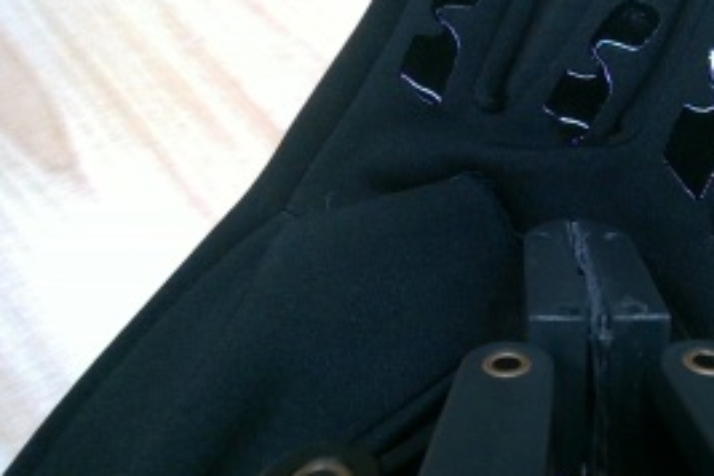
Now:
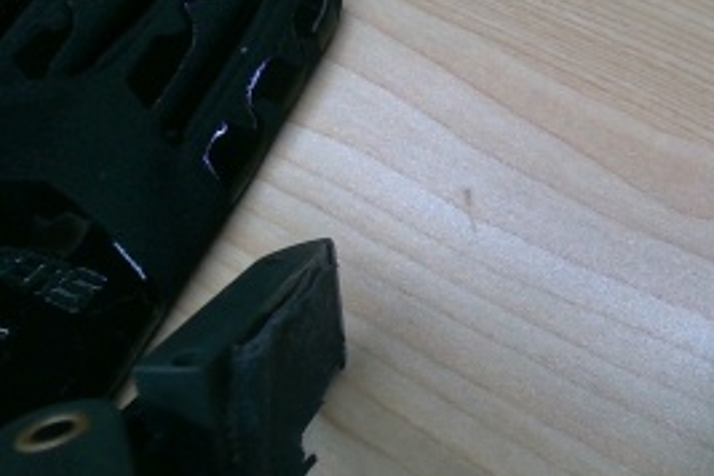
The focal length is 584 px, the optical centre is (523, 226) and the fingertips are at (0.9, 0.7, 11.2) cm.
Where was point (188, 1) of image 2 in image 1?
out of view
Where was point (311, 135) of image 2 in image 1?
out of view
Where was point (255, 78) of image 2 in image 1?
out of view
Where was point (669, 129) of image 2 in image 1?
out of view
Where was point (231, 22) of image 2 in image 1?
out of view
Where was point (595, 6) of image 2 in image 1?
out of view
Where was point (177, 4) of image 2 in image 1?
[705, 65]
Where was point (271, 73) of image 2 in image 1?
out of view
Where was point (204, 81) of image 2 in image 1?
out of view
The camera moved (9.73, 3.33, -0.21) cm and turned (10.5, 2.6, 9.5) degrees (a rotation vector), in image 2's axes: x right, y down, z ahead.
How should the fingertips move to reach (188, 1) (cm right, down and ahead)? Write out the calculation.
Same point in image 1: out of view, so can't triangulate
Estimated depth ≈ 12.3 cm
Right of the camera = (x - centre x) × depth / focal length = (188 - 523) × 12.3 / 584 = -7.1 cm
Down from the camera = (y - centre y) × depth / focal length = (1 - 226) × 12.3 / 584 = -4.7 cm
Offset = (right, down, depth) - fingertips = (-7.1, -4.7, 12.3) - (0.9, 0.7, 11.2) = (-8.0, -5.4, 1.1) cm
Would closing now pinch that exact spot? no
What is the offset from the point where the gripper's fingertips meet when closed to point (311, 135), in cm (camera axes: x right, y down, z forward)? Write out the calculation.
Same point in image 1: out of view, so can't triangulate
Estimated depth ≈ 12.4 cm
Right of the camera = (x - centre x) × depth / focal length = (311 - 523) × 12.4 / 584 = -4.5 cm
Down from the camera = (y - centre y) × depth / focal length = (135 - 226) × 12.4 / 584 = -1.9 cm
Offset = (right, down, depth) - fingertips = (-4.5, -1.9, 12.4) - (0.9, 0.7, 11.2) = (-5.4, -2.6, 1.2) cm
Would closing now pinch that exact spot? no
